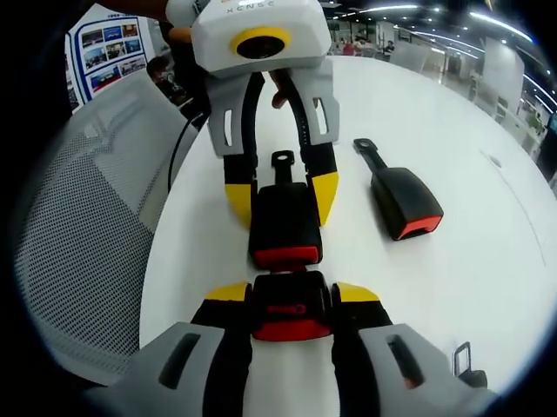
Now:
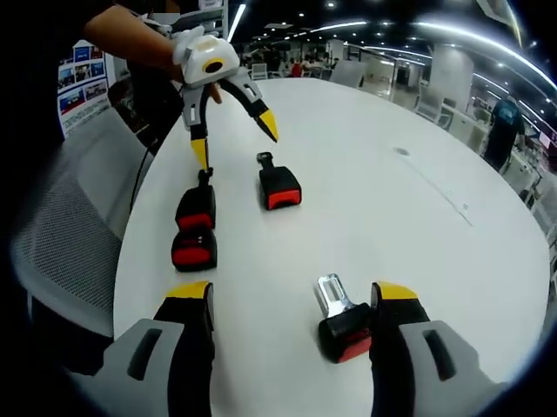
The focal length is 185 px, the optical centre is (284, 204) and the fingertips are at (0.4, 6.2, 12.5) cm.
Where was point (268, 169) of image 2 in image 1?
[382, 170]
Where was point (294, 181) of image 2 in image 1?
[435, 202]
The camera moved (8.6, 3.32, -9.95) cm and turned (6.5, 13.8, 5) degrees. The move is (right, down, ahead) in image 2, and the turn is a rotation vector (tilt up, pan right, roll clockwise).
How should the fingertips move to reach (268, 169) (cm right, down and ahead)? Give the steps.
Same point in image 1: (382, 170)
Lens distortion: too large to triangulate
Depth: about 27.3 cm
Right of the camera = (x - centre x) * depth / focal length = (268 - 284) * 27.3 / 185 = -2.4 cm
Down from the camera = (y - centre y) * depth / focal length = (169 - 204) * 27.3 / 185 = -5.2 cm
From the fingertips = (right, down, depth) - fingertips = (-2.4, -5.2, 27.3) - (0.4, 6.2, 12.5) = (-2.8, -11.4, 14.8) cm
Between the fingers? no
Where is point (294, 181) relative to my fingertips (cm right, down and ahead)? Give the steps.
Same point in image 1: (435, 202)
Lens distortion: too large to triangulate
Depth: about 24.9 cm
Right of the camera = (x - centre x) * depth / focal length = (294 - 284) * 24.9 / 185 = 1.3 cm
Down from the camera = (y - centre y) * depth / focal length = (181 - 204) * 24.9 / 185 = -3.1 cm
From the fingertips = (right, down, depth) - fingertips = (1.3, -3.1, 24.9) - (0.4, 6.2, 12.5) = (0.9, -9.3, 12.4) cm
Between the fingers? no
